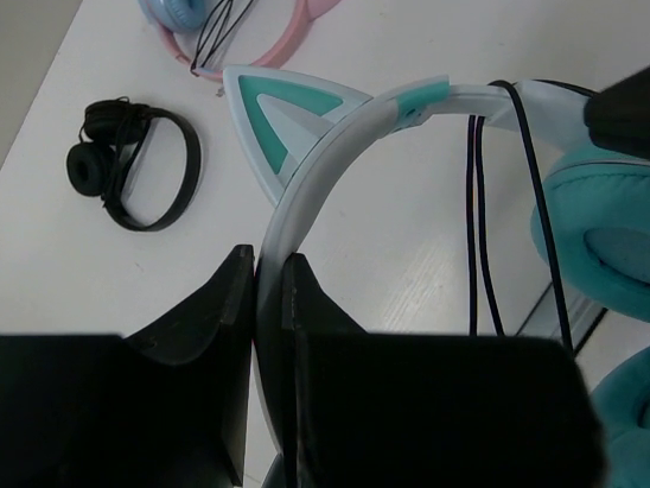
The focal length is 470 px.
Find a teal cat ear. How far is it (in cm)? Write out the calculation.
Location: (285, 111)
Edges: (227, 67), (315, 145)
Apparent size = sqrt((315 - 227)**2 + (145 - 67)**2) = 118 px
Real size ~ 4.0 cm
Distance from the camera = focal length * real size / apparent size = 470 * 4.0 / 118 = 15.9 cm
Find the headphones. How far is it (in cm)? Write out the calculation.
Location: (97, 166)
Edges: (114, 219), (155, 108)
Apparent size = sqrt((155 - 114)**2 + (219 - 108)**2) = 118 px
Real size ~ 14.3 cm
Distance from the camera = focal length * real size / apparent size = 470 * 14.3 / 118 = 57.0 cm
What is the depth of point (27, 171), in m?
0.68
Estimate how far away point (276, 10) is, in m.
0.52
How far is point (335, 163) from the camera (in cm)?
14.8
